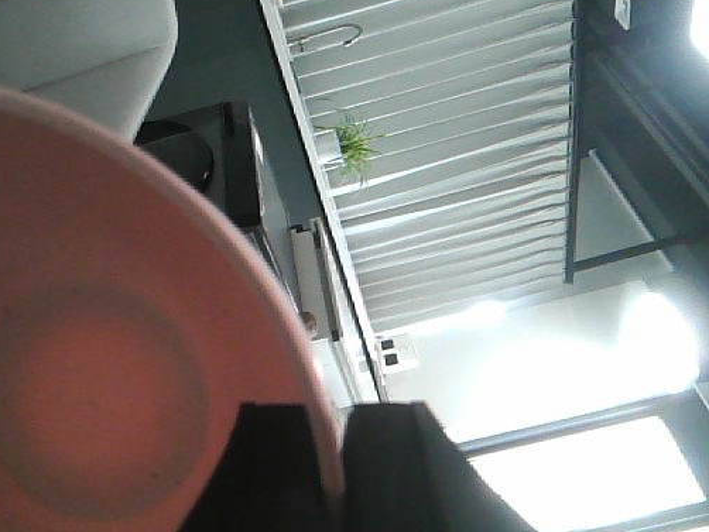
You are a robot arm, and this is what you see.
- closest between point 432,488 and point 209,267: Point 432,488
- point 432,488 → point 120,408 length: 9.4 cm
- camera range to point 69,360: 15.7 cm
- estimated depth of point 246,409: 11.1 cm
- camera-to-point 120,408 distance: 15.8 cm
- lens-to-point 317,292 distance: 234.4 cm
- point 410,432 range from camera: 10.3 cm
